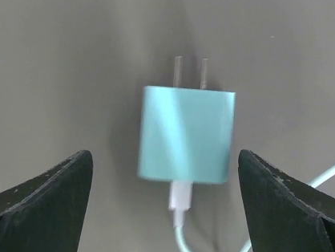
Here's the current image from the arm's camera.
> Is the teal plug @ x=186, y=132 less than 40 mm away from the gripper tips or not?
Yes.
